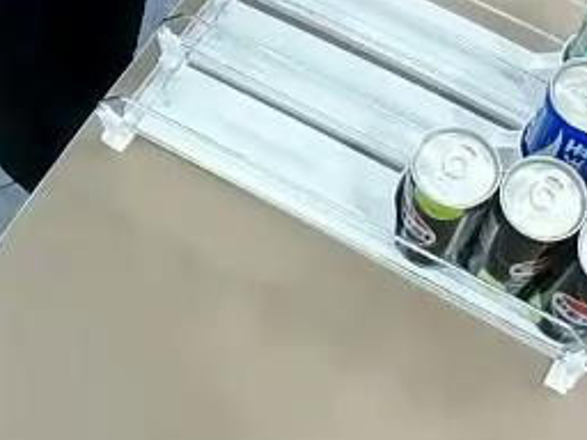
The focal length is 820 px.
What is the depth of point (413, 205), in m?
0.478
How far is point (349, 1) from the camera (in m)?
0.629
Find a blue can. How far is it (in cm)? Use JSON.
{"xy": [583, 118], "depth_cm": 44.3}
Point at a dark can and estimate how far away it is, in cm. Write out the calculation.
Location: (544, 202)
Endpoints: (494, 207), (568, 244)
Size in pixels = sqrt((568 - 494)^2 + (244 - 207)^2) = 83 px
Physical size ≈ 4.6 cm
Distance from the camera = focal length * physical size / size in pixels = 820 * 4.6 / 83 = 45.4 cm
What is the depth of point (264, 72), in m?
0.609
